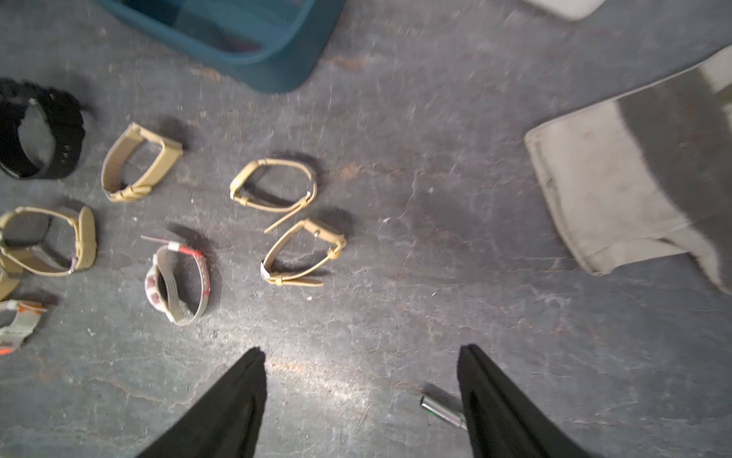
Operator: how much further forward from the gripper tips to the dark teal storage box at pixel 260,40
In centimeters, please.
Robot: 23.9 cm
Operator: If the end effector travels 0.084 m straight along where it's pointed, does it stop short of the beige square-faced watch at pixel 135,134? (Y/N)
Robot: Y
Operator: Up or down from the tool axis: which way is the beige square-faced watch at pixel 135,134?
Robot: up
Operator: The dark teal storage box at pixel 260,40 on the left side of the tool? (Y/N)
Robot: Y
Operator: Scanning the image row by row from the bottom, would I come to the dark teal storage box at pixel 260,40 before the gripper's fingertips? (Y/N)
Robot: N
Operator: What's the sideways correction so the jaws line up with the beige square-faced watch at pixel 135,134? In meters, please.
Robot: 0.210 m to the left
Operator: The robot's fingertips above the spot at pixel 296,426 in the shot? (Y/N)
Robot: Y
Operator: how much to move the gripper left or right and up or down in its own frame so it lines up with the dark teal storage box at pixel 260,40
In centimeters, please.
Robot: 10.2 cm to the left, 12.5 cm up
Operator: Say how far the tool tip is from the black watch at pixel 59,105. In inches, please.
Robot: 13.3 in
